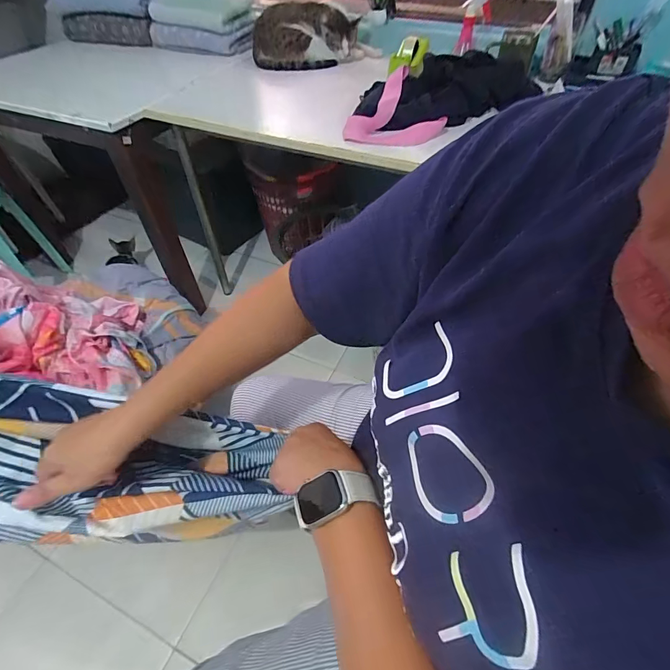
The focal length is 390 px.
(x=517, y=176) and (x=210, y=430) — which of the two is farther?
(x=210, y=430)

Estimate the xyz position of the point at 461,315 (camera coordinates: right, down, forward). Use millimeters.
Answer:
(83, -13, 255)

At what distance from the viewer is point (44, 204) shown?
1.562 metres

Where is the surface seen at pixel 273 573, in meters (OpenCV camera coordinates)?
(-0.130, 0.503, 0.822)

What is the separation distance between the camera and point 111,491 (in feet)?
1.445

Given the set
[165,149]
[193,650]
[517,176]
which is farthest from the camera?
[165,149]

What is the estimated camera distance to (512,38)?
3.178ft

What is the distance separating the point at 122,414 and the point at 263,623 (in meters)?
0.681

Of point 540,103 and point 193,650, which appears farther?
point 193,650

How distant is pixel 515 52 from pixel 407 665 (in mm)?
1177

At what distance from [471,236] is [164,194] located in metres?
1.411

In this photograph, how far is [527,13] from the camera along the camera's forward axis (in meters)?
1.196

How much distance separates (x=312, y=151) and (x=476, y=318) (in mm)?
734

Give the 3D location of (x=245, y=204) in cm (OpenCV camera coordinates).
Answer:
(-33.8, -49.3, 147.0)

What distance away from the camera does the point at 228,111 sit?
3.815ft

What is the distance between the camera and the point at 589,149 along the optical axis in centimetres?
19.0

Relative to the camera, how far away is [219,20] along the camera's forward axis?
119.0cm

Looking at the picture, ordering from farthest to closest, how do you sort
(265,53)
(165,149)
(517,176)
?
(165,149), (265,53), (517,176)

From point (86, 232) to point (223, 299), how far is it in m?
0.758

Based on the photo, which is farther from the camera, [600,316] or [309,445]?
[309,445]

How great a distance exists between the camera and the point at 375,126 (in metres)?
0.852

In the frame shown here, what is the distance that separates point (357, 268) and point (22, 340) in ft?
2.512

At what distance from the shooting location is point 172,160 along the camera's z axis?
1318 mm
